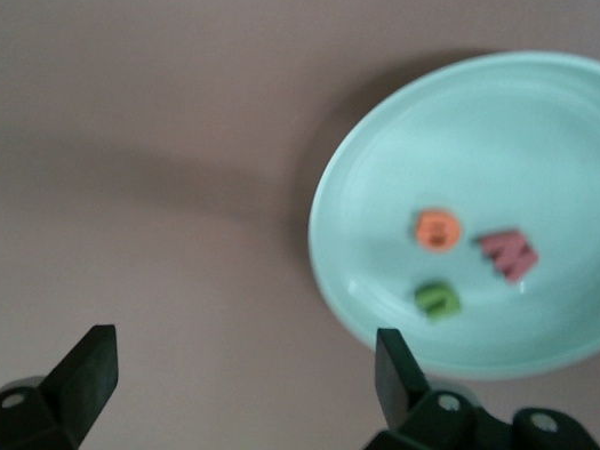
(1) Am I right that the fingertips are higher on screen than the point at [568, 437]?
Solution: Yes.
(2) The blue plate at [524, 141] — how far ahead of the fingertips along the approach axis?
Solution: 8.0 cm more.
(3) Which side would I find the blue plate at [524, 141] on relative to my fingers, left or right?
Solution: Right, as far as I can tell.
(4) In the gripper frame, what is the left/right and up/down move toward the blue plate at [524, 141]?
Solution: You'd move 14.3 cm right and 7.1 cm up.
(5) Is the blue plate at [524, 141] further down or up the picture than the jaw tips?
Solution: In the picture, the blue plate at [524, 141] appears further up.
